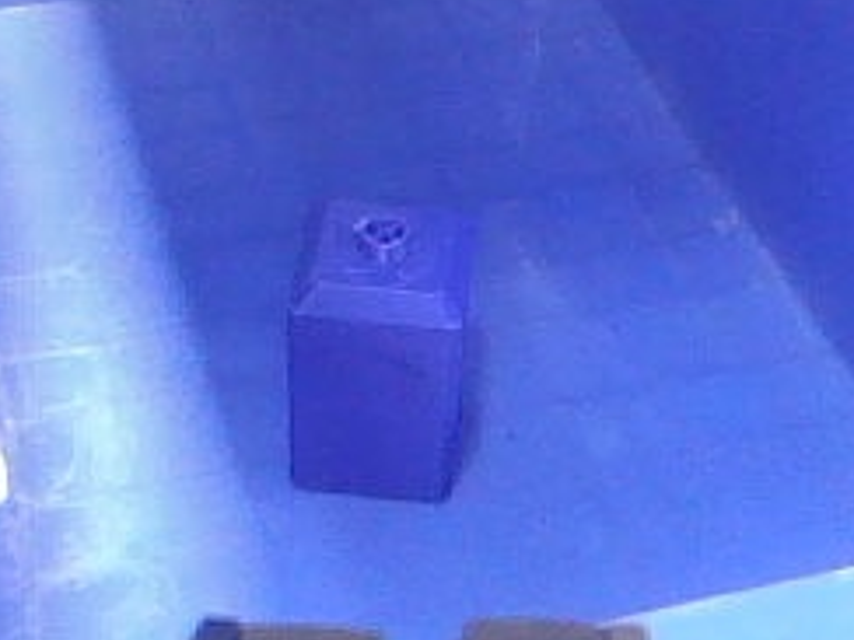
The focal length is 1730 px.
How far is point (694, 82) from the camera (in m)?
0.587
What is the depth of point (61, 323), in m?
0.528
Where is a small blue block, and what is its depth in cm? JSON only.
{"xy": [379, 306], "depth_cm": 43.1}
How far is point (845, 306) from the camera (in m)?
0.508
